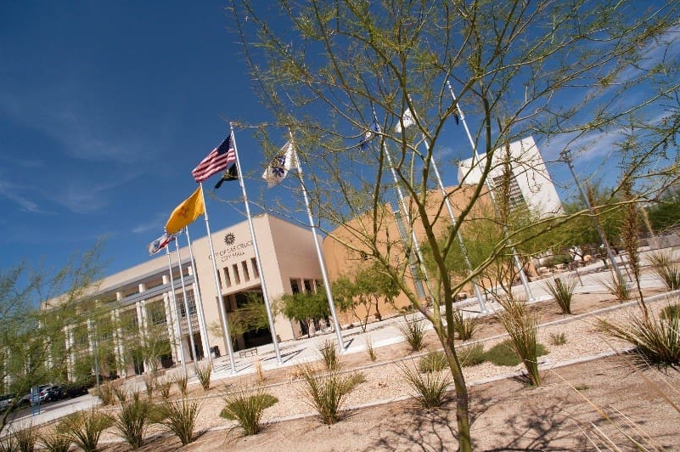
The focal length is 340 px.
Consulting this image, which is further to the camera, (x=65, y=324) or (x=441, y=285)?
(x=65, y=324)

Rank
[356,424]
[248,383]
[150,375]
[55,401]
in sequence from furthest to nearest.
1. [55,401]
2. [150,375]
3. [248,383]
4. [356,424]

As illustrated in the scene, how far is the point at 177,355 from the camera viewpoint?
35896 millimetres

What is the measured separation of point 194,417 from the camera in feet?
21.6

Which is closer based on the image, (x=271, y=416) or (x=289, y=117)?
(x=289, y=117)

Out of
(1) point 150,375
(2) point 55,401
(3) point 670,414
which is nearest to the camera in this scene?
(3) point 670,414

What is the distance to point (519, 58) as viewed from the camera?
8.88ft

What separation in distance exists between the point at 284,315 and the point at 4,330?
24.3m

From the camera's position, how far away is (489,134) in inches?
97.4

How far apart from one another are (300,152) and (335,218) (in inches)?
32.2

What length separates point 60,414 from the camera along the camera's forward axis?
1613 centimetres

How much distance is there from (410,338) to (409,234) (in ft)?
23.0

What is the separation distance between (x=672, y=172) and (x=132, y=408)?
9.32 m

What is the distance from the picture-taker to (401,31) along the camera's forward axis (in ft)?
8.71

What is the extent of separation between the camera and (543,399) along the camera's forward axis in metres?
4.29

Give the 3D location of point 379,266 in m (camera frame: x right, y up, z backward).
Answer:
(0.41, -0.43, -3.58)

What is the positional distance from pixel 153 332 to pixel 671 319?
69.7ft

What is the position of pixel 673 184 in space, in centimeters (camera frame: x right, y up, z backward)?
(213, 26, -229)

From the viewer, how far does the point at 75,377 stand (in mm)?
7141

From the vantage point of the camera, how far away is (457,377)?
2611mm

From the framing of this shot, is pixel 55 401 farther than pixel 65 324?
Yes

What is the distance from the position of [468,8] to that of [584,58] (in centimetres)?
100

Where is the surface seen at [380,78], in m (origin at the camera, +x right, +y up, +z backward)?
(0.34, 1.26, -3.03)
